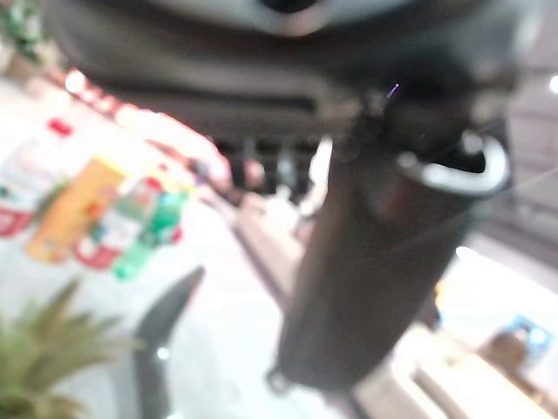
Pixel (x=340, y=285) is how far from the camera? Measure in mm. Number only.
73
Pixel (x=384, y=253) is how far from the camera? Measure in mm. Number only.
64
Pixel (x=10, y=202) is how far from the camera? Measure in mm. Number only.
316
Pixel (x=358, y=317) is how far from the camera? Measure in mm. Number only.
76
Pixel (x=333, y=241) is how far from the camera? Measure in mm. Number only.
69
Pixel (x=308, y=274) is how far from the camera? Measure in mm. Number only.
80
